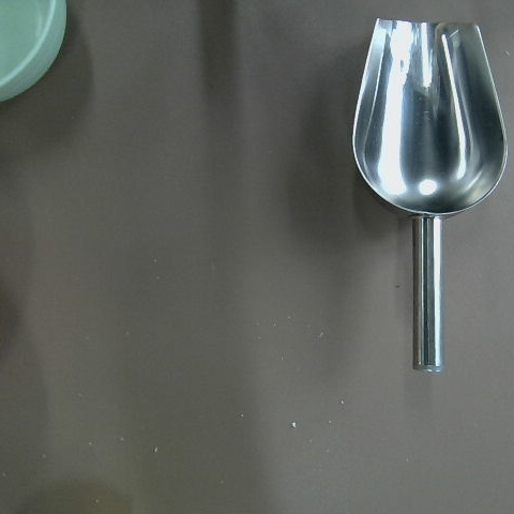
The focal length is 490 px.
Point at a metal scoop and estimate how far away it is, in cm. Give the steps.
Position in the image: (433, 127)
Edge pixels: (418, 368), (436, 24)
Size in the image = √((436 − 418)² + (368 − 24)²) = 344 px
Real size ≈ 23.0 cm
Depth = focal length × real size ÷ size in the image = 490 × 23.0 ÷ 344 = 32.8 cm
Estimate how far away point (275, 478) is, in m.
0.344
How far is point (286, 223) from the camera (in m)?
0.347
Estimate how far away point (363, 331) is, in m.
0.347
